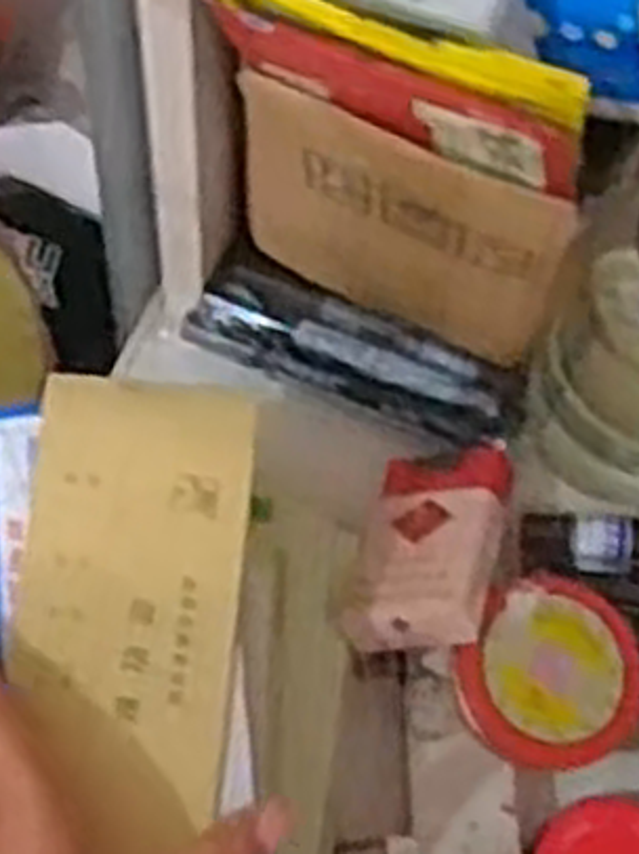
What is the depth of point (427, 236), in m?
0.587
